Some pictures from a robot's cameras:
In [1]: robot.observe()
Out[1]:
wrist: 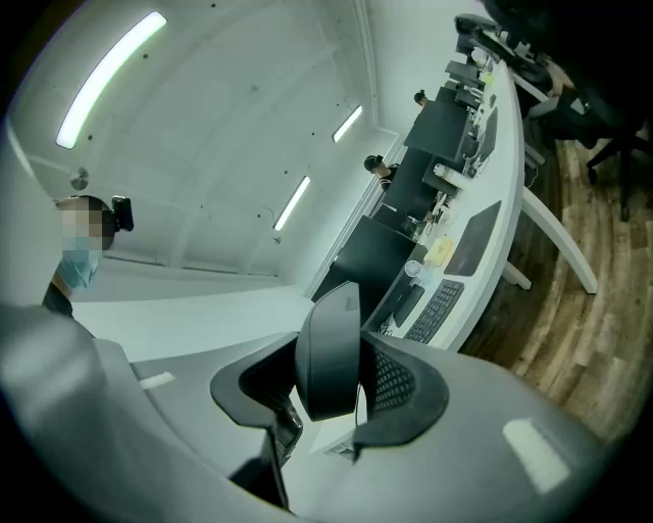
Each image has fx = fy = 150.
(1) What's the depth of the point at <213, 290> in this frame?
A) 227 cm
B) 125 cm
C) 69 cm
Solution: A
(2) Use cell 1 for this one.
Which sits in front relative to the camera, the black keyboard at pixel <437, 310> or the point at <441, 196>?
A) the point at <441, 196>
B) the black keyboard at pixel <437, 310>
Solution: B
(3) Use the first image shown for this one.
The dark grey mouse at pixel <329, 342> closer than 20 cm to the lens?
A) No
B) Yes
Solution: B
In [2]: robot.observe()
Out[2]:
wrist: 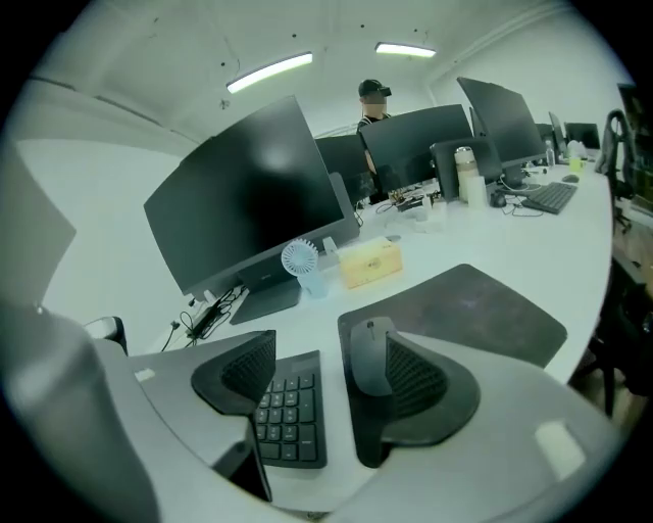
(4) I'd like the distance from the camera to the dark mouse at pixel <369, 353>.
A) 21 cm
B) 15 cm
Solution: B
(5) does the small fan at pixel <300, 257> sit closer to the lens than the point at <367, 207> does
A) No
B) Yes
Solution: B
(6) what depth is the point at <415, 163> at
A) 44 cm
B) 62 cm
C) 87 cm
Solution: B
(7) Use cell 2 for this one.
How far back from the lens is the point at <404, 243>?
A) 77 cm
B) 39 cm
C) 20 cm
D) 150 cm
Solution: B
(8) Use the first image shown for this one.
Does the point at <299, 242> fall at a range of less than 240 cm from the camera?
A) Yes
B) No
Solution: B
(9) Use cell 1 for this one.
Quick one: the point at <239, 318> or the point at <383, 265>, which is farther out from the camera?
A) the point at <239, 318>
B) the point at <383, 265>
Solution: A
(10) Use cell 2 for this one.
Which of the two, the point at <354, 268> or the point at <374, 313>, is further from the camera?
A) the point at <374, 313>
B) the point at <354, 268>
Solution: B
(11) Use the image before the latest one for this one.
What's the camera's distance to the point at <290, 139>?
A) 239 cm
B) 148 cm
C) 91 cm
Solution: A
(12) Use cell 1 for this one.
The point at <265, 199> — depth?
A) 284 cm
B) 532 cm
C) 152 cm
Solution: A
